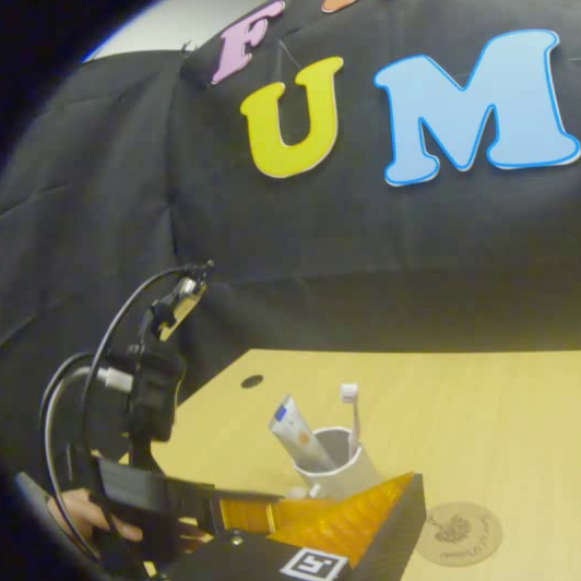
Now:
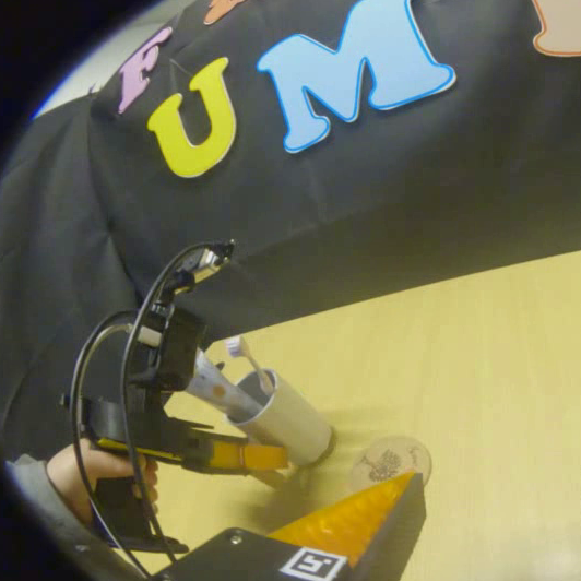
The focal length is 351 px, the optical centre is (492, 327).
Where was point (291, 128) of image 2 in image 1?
[396, 158]
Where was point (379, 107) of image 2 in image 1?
[496, 164]
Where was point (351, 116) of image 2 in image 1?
[464, 165]
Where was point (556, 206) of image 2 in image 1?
out of view
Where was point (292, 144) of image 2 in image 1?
[393, 176]
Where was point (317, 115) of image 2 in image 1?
[428, 153]
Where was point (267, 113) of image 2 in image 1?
[374, 134]
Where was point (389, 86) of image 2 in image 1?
[511, 144]
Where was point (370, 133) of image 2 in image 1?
[480, 188]
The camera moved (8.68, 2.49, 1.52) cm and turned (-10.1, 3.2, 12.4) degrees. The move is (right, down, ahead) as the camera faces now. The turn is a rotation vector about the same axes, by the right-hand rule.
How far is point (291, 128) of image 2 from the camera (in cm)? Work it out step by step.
Match in image 1: (396, 158)
Lens distortion: too large to triangulate
Estimated depth ≈ 46.1 cm
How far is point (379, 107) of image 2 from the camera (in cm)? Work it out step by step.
Match in image 1: (496, 164)
Lens distortion: too large to triangulate
Estimated depth ≈ 44.1 cm
